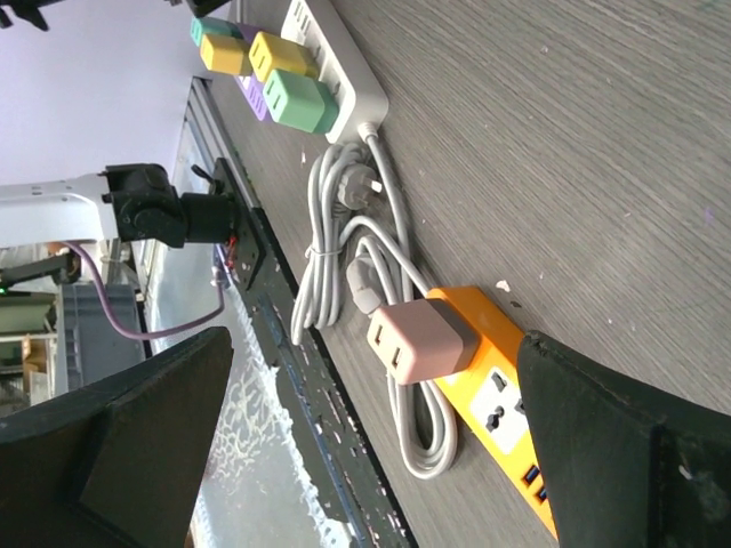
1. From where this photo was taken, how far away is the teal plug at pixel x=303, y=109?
36.2 cm
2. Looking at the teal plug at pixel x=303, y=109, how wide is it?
5.7 cm
